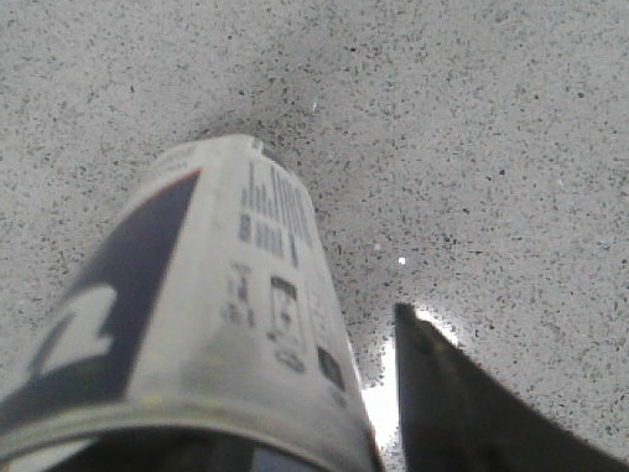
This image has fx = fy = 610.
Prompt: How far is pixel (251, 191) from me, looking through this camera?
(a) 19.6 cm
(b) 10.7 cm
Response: (a)

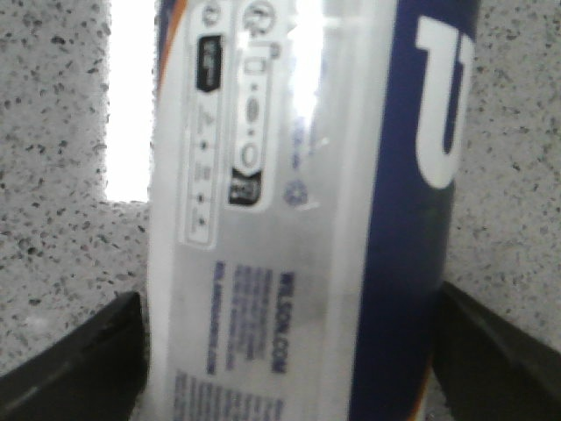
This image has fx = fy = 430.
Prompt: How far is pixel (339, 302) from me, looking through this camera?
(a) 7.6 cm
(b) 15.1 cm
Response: (a)

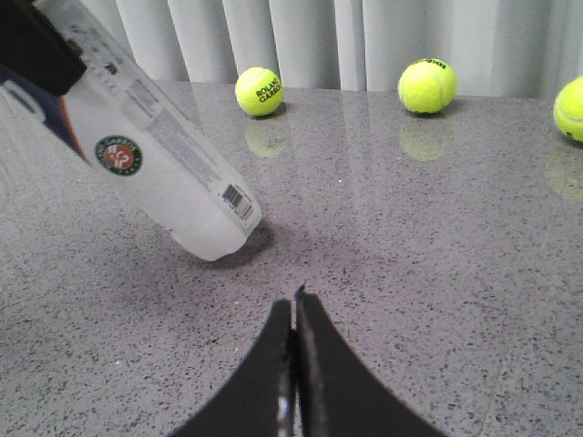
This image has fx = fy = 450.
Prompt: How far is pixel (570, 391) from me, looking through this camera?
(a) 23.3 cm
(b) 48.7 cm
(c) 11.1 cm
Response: (a)

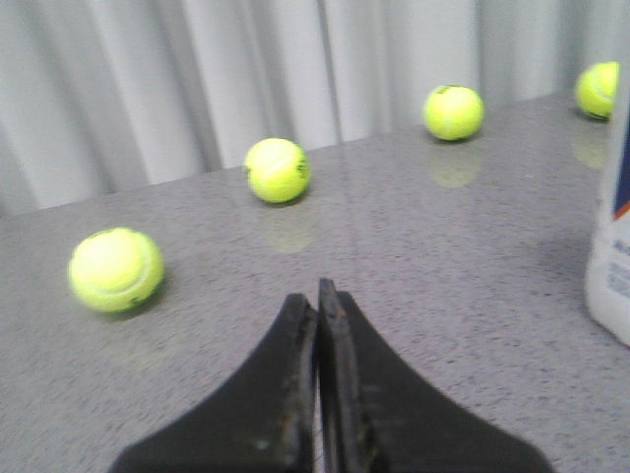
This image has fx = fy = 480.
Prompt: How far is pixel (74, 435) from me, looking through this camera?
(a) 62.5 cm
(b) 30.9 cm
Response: (b)

